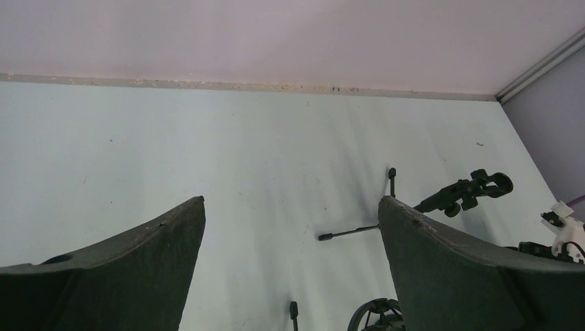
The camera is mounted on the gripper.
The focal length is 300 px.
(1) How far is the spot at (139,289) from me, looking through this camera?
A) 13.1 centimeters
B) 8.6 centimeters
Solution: B
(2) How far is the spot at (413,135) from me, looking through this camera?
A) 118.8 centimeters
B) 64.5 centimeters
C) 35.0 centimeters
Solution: B
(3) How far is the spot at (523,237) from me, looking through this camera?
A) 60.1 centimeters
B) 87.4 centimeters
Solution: A
